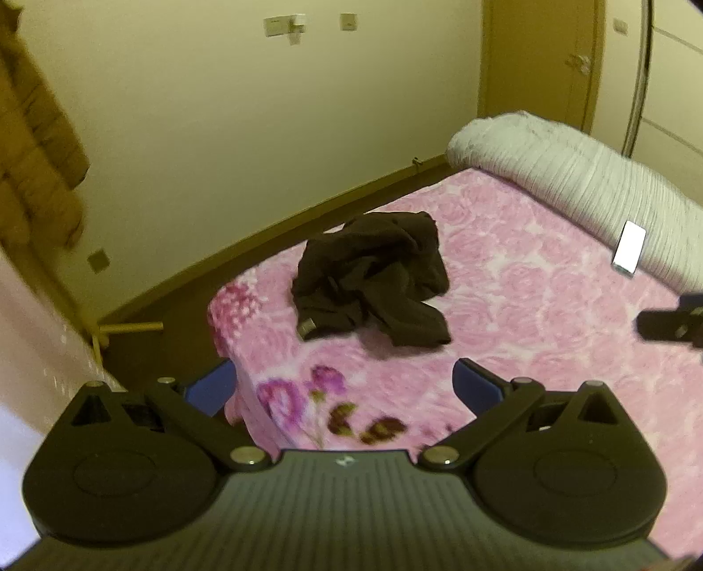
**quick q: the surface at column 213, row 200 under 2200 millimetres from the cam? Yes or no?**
yes

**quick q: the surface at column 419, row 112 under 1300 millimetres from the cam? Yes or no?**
no

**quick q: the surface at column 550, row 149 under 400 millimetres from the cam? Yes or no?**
no

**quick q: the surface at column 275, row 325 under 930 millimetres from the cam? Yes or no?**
yes

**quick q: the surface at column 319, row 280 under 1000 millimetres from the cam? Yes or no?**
yes

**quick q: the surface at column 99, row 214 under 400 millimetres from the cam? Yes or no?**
no

